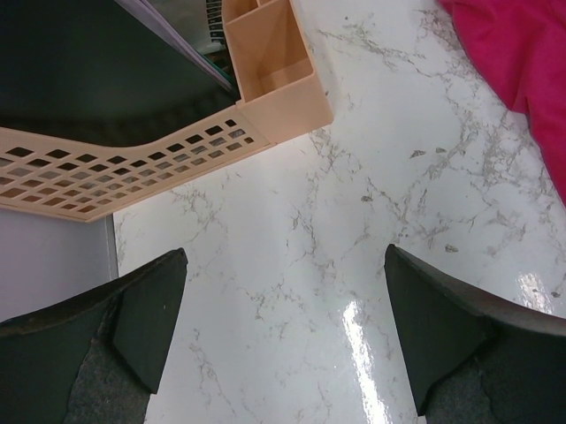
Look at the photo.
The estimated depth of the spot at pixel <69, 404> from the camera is 71 mm.
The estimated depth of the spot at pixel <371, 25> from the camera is 358 mm.
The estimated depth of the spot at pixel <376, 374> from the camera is 299 mm.
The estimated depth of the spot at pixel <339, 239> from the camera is 329 mm.
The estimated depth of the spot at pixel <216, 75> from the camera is 267 mm.
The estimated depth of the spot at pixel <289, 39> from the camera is 335 mm.
